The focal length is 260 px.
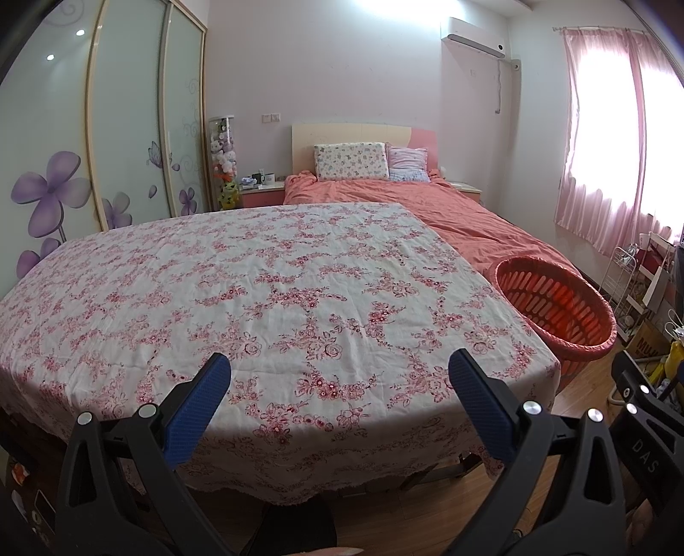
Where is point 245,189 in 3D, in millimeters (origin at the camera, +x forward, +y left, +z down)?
(2166, 857, -803)

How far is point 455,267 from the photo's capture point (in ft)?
1.262

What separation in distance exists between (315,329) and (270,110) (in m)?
2.588

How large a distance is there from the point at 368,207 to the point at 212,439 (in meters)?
0.600

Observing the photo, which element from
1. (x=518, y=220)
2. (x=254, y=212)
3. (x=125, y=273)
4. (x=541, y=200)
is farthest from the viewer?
(x=518, y=220)

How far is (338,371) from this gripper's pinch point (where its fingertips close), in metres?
0.101

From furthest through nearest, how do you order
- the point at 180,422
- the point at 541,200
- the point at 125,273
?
the point at 541,200
the point at 125,273
the point at 180,422

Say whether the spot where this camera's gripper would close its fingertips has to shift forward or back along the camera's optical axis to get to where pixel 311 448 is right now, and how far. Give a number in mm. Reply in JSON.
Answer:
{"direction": "forward", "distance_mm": 45}

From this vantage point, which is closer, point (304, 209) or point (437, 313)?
point (437, 313)

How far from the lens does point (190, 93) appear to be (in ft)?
5.315

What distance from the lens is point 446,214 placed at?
154.8 cm

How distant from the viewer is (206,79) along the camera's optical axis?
1792 mm

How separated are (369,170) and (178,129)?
5.628 ft

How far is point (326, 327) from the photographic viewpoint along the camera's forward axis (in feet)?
0.884

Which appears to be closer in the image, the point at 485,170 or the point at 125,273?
the point at 125,273

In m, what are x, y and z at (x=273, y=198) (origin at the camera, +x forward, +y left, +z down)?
(2.194, 0.591, -0.707)

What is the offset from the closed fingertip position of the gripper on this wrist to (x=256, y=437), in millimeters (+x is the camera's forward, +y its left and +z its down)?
(36, 64, 85)

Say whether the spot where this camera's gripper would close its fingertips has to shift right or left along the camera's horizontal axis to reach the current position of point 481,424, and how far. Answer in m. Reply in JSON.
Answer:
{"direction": "right", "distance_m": 0.051}

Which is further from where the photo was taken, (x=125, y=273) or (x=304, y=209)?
(x=304, y=209)

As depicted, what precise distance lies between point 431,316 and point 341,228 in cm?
28.7

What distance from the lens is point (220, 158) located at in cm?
210.0

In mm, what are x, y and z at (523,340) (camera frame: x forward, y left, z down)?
(245, -210, 71)

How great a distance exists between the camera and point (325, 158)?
7.245ft

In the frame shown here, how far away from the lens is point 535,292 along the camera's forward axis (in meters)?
0.465

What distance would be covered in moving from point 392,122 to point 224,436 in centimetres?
286.0

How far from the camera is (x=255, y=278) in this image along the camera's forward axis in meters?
0.349

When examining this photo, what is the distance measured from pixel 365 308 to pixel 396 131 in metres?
2.589
